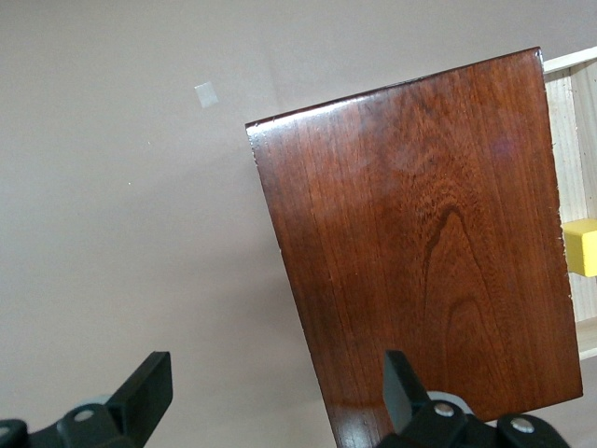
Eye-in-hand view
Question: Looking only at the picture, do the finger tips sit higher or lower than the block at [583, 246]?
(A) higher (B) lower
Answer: B

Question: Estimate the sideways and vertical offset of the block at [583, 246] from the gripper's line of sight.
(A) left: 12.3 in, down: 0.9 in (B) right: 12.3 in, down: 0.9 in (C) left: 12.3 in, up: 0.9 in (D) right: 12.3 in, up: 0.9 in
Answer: D

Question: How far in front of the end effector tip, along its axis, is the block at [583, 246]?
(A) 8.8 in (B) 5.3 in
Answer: A

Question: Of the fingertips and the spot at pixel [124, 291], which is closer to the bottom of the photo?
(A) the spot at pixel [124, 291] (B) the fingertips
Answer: B

